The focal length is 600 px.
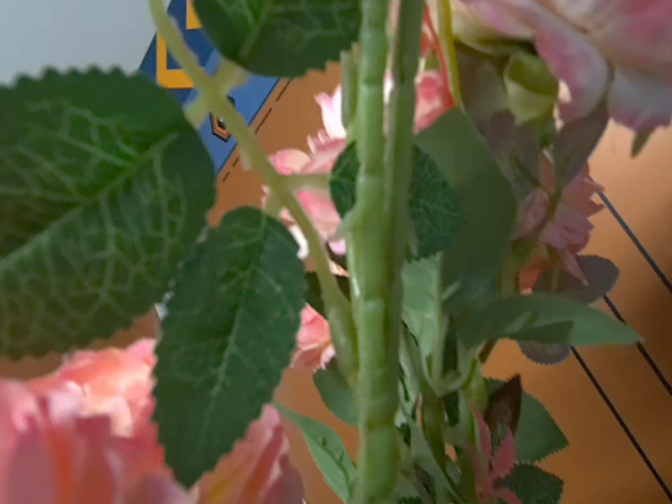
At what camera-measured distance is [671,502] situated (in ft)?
1.166

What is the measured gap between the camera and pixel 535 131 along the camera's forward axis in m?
0.127

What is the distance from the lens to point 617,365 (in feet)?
1.202

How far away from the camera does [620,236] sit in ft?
1.163

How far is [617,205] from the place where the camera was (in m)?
0.354

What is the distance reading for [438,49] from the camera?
129mm

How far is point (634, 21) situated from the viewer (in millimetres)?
106

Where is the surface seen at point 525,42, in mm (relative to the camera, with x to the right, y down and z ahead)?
(39, -40, 118)

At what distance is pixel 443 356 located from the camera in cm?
14.6

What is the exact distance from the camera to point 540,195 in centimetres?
14.6
